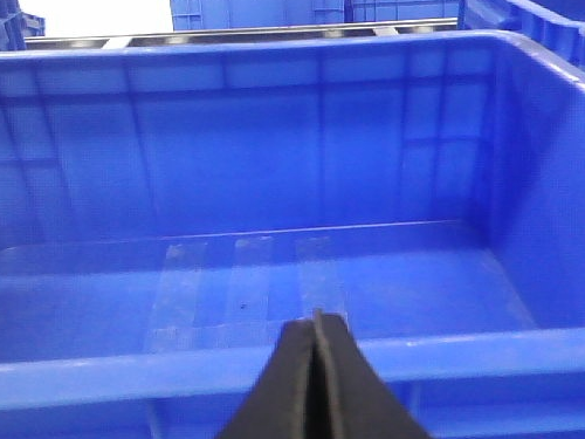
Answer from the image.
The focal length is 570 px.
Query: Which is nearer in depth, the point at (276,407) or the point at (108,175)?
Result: point at (276,407)
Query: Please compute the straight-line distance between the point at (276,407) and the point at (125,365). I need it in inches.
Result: 3.0
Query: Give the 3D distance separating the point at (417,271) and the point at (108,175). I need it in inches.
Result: 9.5
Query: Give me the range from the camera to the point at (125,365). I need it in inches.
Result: 5.7
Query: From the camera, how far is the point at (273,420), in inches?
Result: 3.1
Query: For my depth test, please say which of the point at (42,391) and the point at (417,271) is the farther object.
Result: point at (417,271)
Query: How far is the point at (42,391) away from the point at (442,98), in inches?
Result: 13.6
